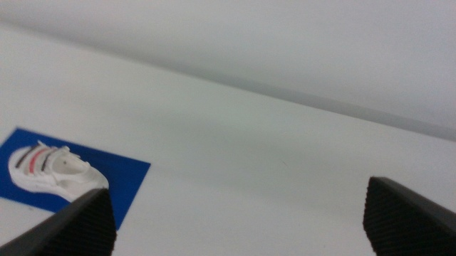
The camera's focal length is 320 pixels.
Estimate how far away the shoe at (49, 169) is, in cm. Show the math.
Physical size ≈ 11.7 cm
Opposite edges: (9, 159), (108, 184)
Size in pixels = √((108 − 9)² + (184 − 159)²) = 102 px
Depth = focal length × physical size / size in pixels = 320 × 11.7 / 102 = 36.7 cm
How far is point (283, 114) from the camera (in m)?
0.564
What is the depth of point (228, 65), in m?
0.652
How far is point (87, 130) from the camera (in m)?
0.466
